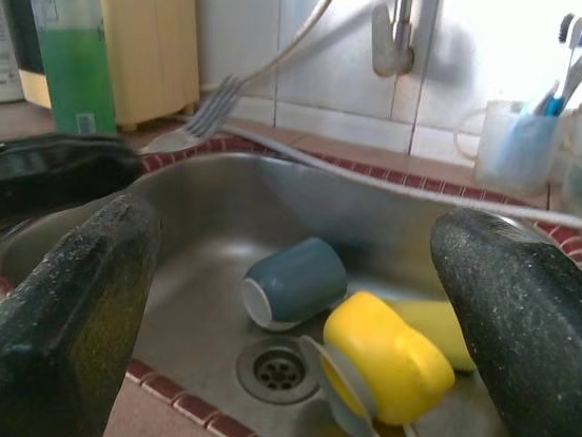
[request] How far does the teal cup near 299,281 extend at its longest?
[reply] roughly 0.112 m
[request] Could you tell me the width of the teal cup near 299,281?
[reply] roughly 0.074 m
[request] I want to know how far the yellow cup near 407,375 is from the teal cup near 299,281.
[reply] roughly 0.154 m
